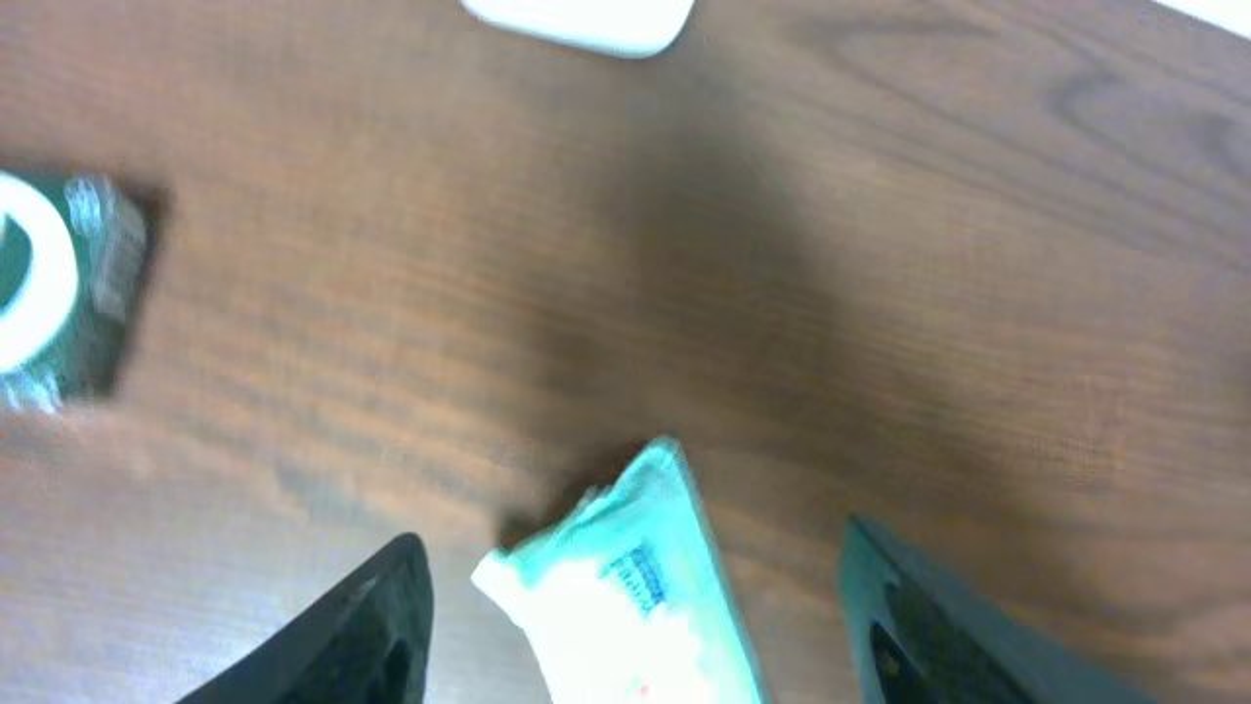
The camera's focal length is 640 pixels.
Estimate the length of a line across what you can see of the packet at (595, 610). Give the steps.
True size ≈ 6.6 cm
Edge pixels: (526, 635), (720, 567)
Apparent size = sqrt((720 - 526)^2 + (635 - 567)^2) = 206 px
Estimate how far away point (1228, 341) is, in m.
0.302
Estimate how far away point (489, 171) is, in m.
0.242
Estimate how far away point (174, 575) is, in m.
0.190
